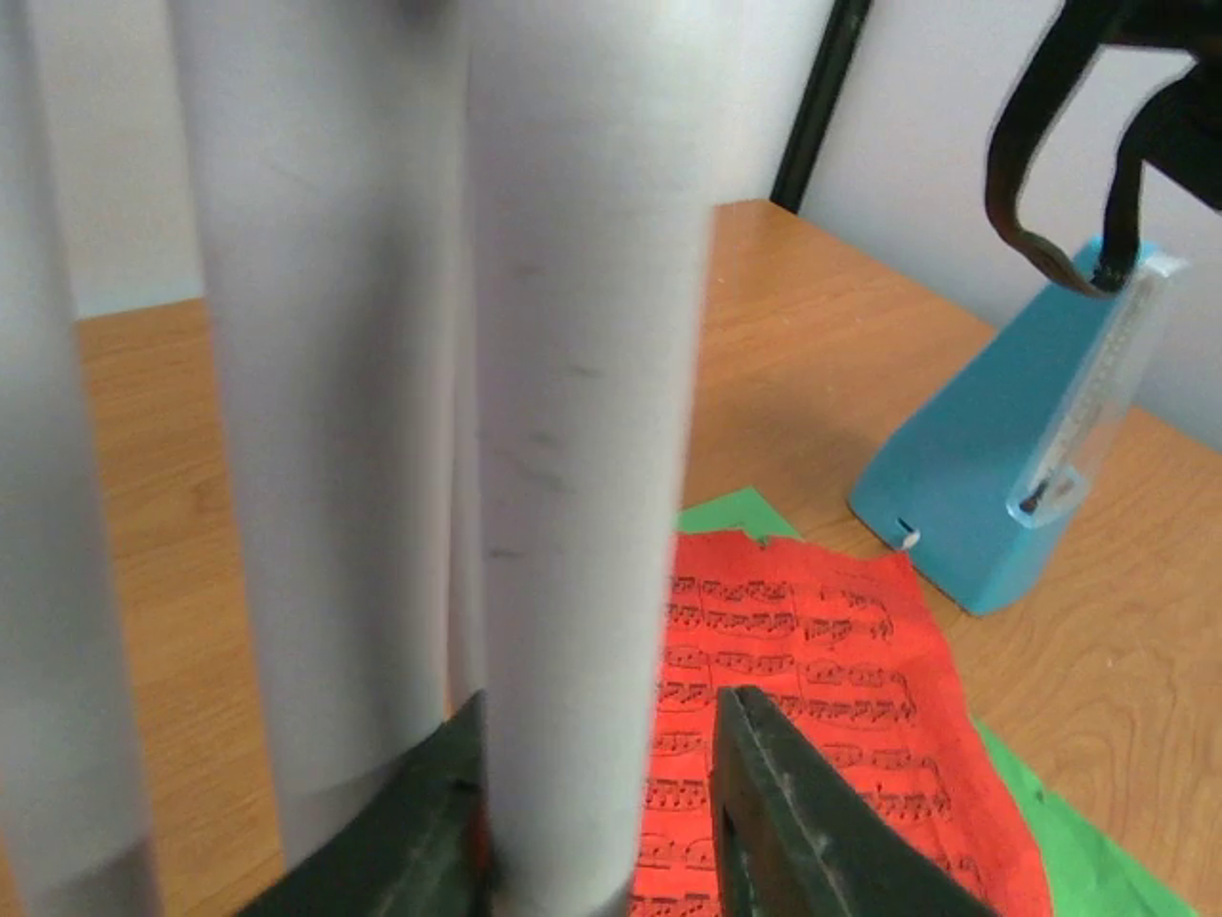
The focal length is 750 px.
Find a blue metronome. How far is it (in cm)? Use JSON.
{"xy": [978, 486], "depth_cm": 40.5}
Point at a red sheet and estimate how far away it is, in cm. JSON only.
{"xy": [833, 631], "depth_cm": 38.9}
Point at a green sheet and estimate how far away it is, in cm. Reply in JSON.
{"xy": [1096, 879], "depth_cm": 31.1}
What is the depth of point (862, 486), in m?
0.466
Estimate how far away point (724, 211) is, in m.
0.820
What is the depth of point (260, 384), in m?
0.066
